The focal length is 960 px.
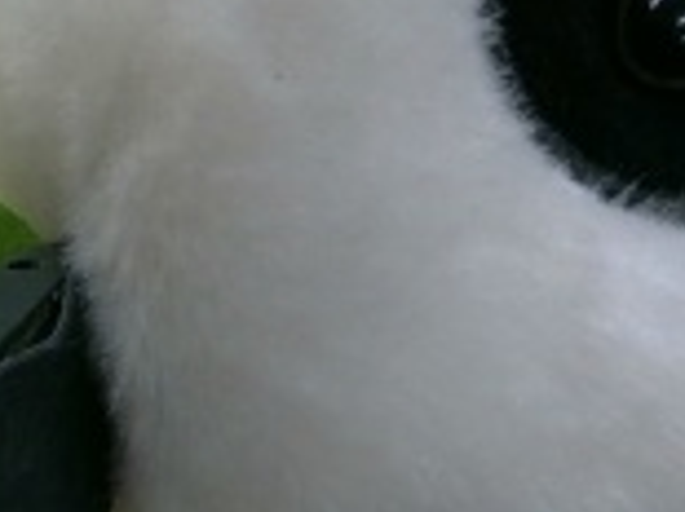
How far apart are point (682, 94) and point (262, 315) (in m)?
0.038

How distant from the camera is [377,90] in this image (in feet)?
0.240

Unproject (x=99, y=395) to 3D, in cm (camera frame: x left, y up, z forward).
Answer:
(2.1, -1.2, 8.7)

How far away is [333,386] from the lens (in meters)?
0.078

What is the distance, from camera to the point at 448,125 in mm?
73

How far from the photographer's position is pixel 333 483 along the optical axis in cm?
7.9

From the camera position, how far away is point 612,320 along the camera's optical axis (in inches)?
2.82

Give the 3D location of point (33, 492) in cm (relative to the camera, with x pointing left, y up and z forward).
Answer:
(2.4, -1.8, 7.6)

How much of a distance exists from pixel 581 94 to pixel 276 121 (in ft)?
0.078

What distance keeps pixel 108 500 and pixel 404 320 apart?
36 mm

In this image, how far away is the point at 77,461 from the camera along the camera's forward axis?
0.277ft

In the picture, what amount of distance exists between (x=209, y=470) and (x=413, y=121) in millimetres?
33

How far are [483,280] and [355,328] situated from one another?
11mm

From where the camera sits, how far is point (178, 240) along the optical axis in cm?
8.1

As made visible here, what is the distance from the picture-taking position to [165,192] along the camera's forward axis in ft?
0.262

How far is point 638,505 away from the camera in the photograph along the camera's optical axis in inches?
2.87

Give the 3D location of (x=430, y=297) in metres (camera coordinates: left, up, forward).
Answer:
(-0.007, -0.003, 0.074)

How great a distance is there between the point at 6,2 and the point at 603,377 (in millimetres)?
69
